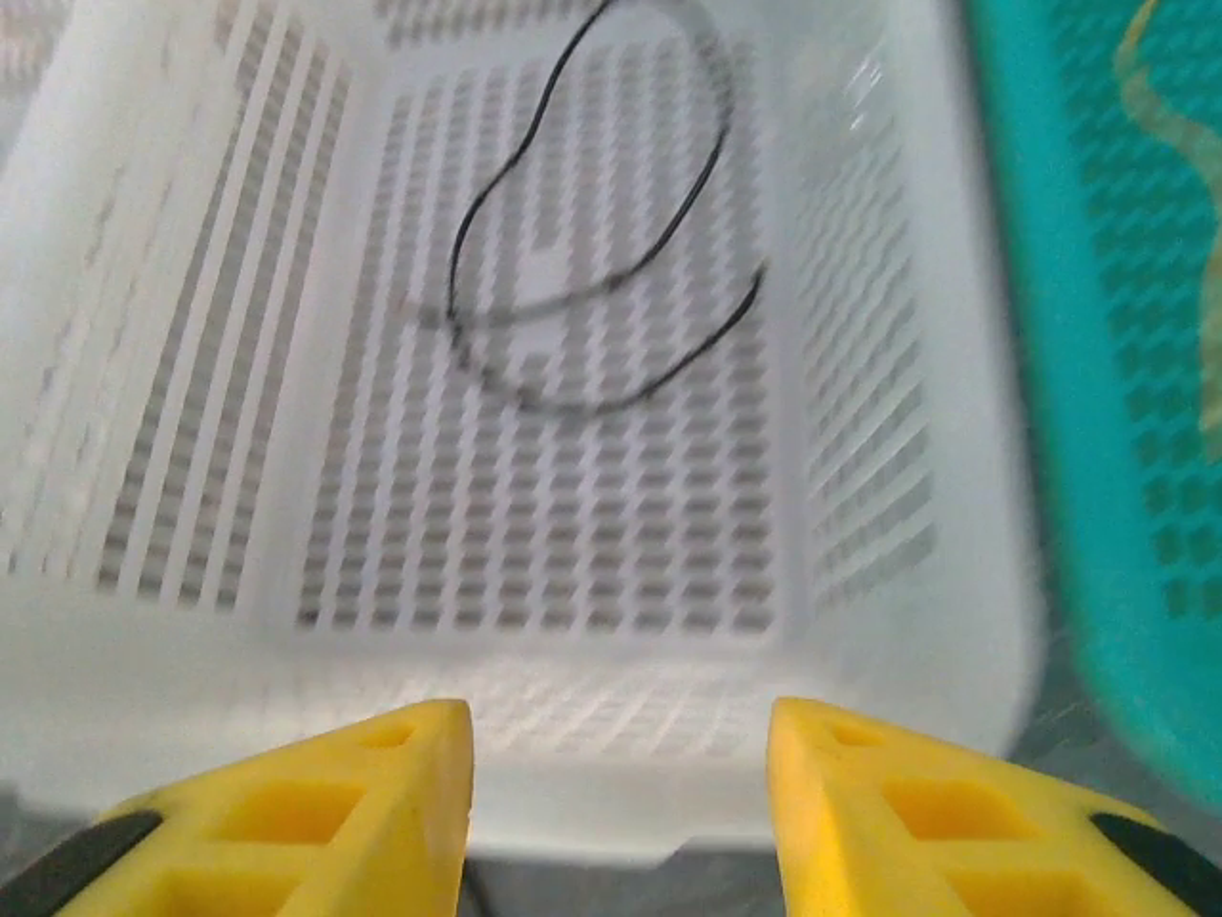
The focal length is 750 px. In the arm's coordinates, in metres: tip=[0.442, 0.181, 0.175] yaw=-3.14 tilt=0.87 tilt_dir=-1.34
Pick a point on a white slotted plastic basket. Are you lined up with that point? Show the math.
White slotted plastic basket: pixel (277, 530)
Going straight down, the gripper lands at: (686, 741)
Gap right in the picture ~ -0.167 m
Gap up in the picture ~ 0.076 m
Picture right, in the arm's axes = (cos(yaw), sin(yaw)) = (cos(-3.14), sin(-3.14)) = (-1.000, -0.002)
Picture up, in the arm's axes = (-sin(yaw), cos(yaw)) = (0.002, -1.000)
Move = gap right * picture right + gap up * picture up = -0.167 * (-1.000, -0.002) + 0.076 * (0.002, -1.000) = (0.167, -0.076) m
Target = tip + move = (0.442, 0.181) + (0.167, -0.076) = (0.609, 0.105) m
Length of the move = sqrt(0.167**2 + (-0.076)**2) = 0.183 m
Lined up (within 0.02 m)? 0.183 >= 0.02, so no
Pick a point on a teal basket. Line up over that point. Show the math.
Teal basket: pixel (1110, 220)
Going straight down, the gripper lands at: (686, 741)
Gap right in the picture ~ 0.135 m
Gap up in the picture ~ 0.167 m
Picture right, in the arm's axes = (cos(yaw), sin(yaw)) = (cos(-3.14), sin(-3.14)) = (-1.000, -0.002)
Picture up, in the arm's axes = (-sin(yaw), cos(yaw)) = (0.002, -1.000)
Move = gap right * picture right + gap up * picture up = 0.135 * (-1.000, -0.002) + 0.167 * (0.002, -1.000) = (-0.135, -0.167) m
Target = tip + move = (0.442, 0.181) + (-0.135, -0.167) = (0.307, 0.014) m
Length of the move = sqrt((-0.135)**2 + (-0.167)**2) = 0.215 m
Lined up before the move (within 0.02 m)? 0.215 >= 0.02, so no
